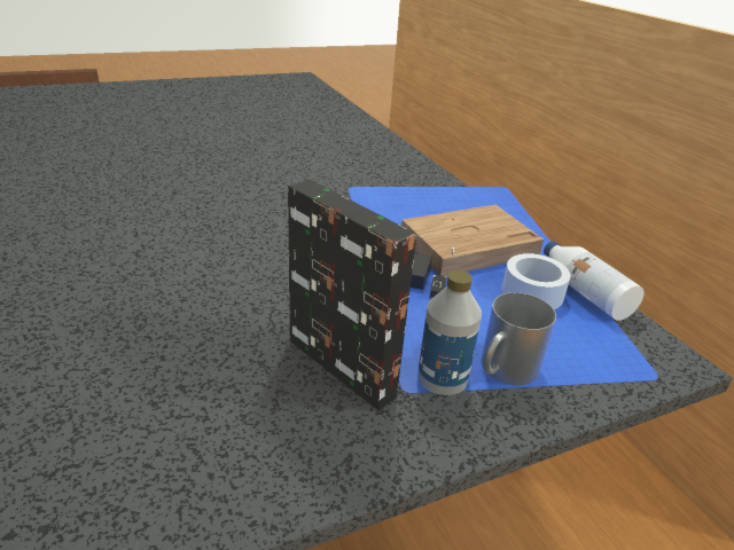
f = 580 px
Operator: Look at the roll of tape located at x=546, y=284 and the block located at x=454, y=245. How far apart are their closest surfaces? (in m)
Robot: 0.047 metres
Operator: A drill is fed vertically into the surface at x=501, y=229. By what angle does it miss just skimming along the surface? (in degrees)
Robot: 90°
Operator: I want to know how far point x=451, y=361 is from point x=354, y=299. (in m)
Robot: 0.153 metres
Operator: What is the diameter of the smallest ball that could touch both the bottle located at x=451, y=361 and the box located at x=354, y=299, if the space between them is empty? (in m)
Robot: 0.044 metres
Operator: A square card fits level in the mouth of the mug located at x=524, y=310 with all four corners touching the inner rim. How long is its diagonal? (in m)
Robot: 0.081 metres
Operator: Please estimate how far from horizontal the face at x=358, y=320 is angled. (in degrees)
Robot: 90°
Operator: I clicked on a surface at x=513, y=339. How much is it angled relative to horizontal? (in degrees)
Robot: 89°
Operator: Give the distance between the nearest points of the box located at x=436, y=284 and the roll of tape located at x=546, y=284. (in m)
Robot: 0.096 metres
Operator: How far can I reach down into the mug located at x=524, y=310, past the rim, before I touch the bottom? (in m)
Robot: 0.095 metres
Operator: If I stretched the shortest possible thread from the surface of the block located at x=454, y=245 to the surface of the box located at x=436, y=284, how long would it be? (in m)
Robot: 0.021 metres
